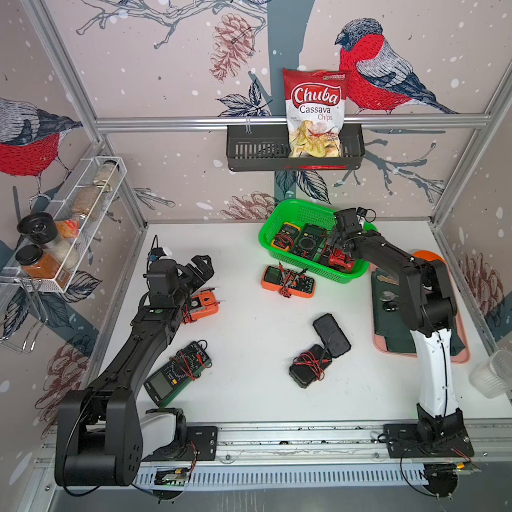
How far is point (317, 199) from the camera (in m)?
1.228
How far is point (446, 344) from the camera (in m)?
0.623
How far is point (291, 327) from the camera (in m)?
0.954
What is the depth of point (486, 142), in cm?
98.1
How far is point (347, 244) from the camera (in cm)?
81.5
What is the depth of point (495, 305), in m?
0.963
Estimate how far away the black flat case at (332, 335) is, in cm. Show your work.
Edge pixels: (321, 317), (342, 353)
Physical span ≈ 11.4 cm
Span in the image = √((342 - 321)² + (353 - 317)²) = 42 px
Focal length ≈ 310 px
Distance = focal length × physical span / span in the image = 310 × 11.4 / 42 = 84.1 cm
